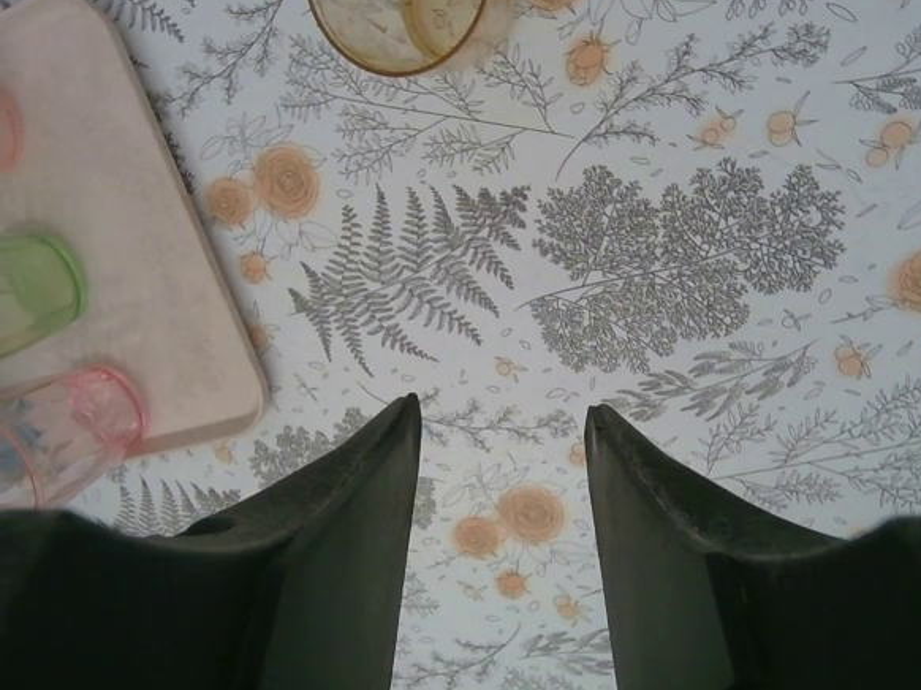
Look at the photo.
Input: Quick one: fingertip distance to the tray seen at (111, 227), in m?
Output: approximately 0.345 meters
